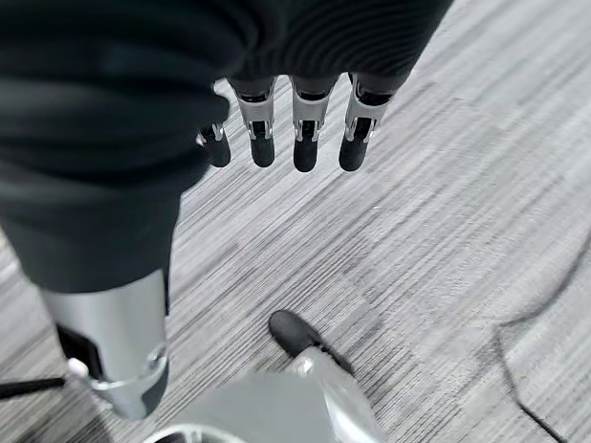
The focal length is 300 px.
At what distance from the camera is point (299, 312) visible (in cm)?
57.9

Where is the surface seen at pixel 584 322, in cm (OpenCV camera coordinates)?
(53.2, 18.7, 56.2)

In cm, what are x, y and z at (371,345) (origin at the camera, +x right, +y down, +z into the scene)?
(14.1, 23.2, 55.7)

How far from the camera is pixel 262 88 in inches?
5.43

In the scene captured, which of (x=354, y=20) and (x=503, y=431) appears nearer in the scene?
(x=354, y=20)

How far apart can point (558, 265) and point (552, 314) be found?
0.096 meters

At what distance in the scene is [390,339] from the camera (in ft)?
1.835

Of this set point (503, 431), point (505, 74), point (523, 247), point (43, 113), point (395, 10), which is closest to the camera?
point (43, 113)

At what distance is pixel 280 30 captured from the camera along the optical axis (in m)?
0.069

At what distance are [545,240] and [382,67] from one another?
699mm

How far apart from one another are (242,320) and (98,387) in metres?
0.535

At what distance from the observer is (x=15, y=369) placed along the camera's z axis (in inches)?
22.47

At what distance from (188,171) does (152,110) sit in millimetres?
15

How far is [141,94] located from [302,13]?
4.4 centimetres

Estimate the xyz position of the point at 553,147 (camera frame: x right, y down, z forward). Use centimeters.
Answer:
(55.3, -15.7, 67.6)

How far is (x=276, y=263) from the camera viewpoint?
612mm

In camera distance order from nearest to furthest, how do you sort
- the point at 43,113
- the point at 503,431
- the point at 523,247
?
the point at 43,113
the point at 503,431
the point at 523,247

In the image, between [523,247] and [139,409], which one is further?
[523,247]

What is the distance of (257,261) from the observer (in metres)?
0.616

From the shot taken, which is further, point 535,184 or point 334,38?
point 535,184

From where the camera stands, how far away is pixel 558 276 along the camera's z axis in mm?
588

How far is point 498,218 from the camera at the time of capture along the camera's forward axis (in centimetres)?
62.6

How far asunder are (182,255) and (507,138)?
0.748m
